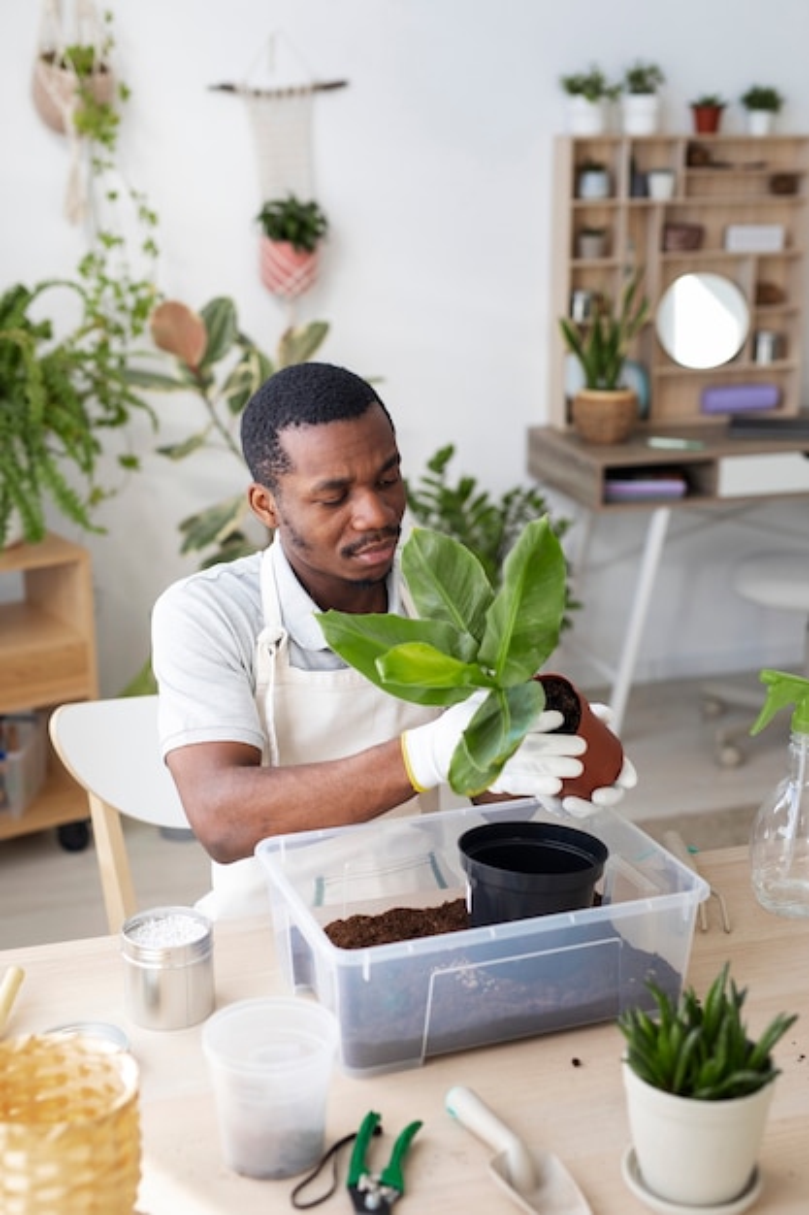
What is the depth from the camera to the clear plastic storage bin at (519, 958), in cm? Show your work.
Edge pixels: (280, 967), (707, 885)
True span across the line of sight ≈ 36.3 cm
Span in pixels = √((707 − 280)² + (967 − 885)²) = 435 px
Focal length ≈ 1510 px
Depth = focal length × true span / span in pixels = 1510 × 36.3 / 435 = 126.0 cm
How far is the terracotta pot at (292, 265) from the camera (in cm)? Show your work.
Edge pixels: (289, 242), (289, 302)
True span across the line of sight ≈ 14.6 cm
Span in pixels = 302 − 242 = 60 px
Depth = focal length × true span / span in pixels = 1510 × 14.6 / 60 = 367.4 cm
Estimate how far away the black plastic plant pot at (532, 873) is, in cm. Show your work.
Edge pixels: (459, 858), (608, 858)
True span across the line of sight ≈ 12.9 cm
Span in pixels = 608 − 459 = 149 px
Depth = focal length × true span / span in pixels = 1510 × 12.9 / 149 = 130.7 cm
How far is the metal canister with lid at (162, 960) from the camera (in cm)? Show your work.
Edge pixels: (167, 906), (167, 1030)
True span across the line of sight ≈ 10.5 cm
Span in pixels = 1030 − 906 = 124 px
Depth = focal length × true span / span in pixels = 1510 × 10.5 / 124 = 127.9 cm
